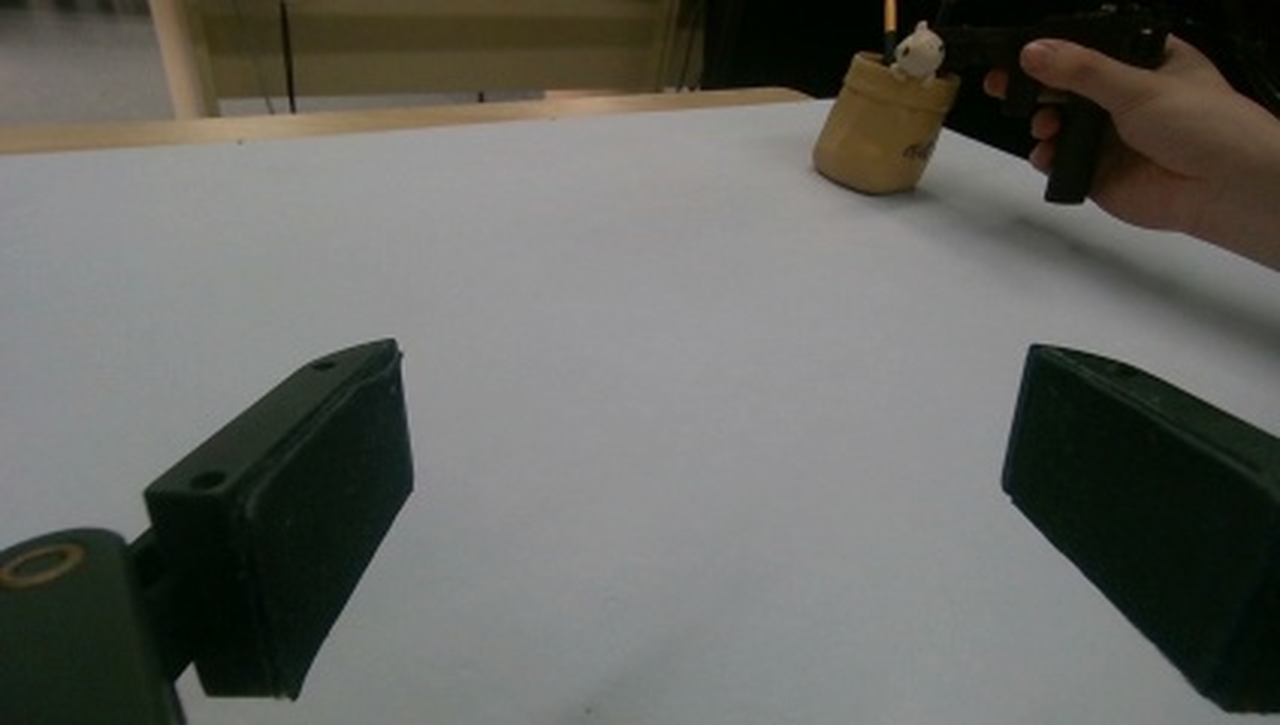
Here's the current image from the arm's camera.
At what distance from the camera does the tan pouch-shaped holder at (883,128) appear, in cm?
42.5 cm
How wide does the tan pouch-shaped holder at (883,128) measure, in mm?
71 mm
